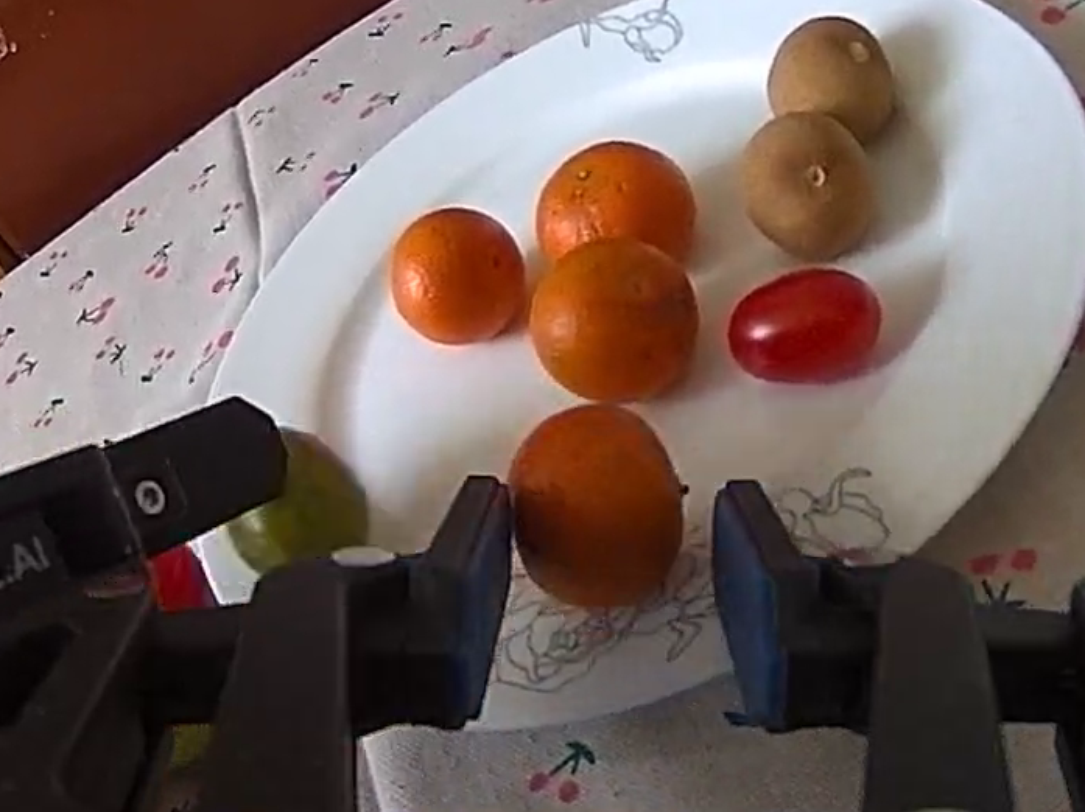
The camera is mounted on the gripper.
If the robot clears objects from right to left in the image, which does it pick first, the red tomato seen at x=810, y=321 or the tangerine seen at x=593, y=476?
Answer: the red tomato
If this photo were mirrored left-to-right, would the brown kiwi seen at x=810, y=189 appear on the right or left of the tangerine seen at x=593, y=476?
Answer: left
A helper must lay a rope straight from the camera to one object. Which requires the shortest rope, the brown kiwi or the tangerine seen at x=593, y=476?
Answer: the tangerine
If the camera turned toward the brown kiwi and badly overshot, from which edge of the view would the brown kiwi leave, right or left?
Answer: left
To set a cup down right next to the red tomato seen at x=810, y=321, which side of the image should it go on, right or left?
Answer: right
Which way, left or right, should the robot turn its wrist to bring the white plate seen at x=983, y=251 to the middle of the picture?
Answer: right
